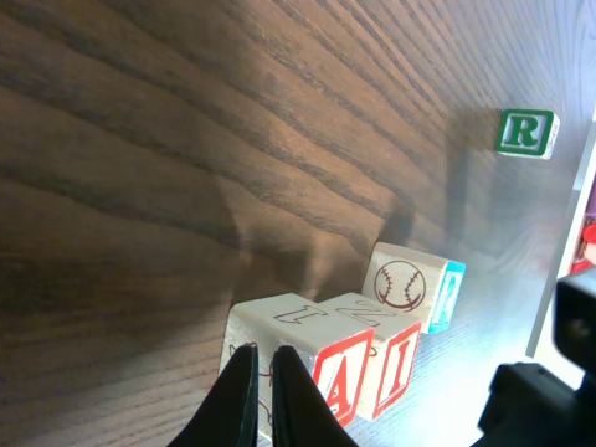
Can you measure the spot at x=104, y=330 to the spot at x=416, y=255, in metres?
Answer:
Looks like 0.122 m.
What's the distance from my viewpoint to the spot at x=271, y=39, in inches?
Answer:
It's roughly 4.0 in from the lens.
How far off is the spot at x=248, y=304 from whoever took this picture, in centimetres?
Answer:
It's roughly 11.4 cm from the lens.
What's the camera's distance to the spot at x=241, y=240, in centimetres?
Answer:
Maybe 10.9 cm.
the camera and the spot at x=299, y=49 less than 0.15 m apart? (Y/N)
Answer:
Y
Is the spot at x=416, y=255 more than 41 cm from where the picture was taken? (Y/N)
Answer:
N
